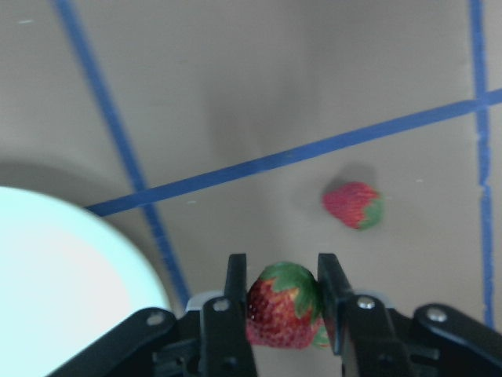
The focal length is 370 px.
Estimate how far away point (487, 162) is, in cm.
26.6
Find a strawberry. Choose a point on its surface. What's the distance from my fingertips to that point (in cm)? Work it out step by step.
Where the fingertips would meet: at (283, 276), depth ≈ 15.9 cm
Strawberry: at (281, 307), depth ≈ 13.3 cm
Forward = object depth − fingertip depth = 13.3 − 15.9 = -2.6 cm
Right of the fingertips ≈ -0.2 cm
Down from the fingertips ≈ 0.5 cm
Total distance = √(forward² + right² + down²) = √((-2.6)² + (-0.2)² + 0.5²) = 2.7 cm
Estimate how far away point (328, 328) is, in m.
0.134
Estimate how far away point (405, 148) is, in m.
0.254
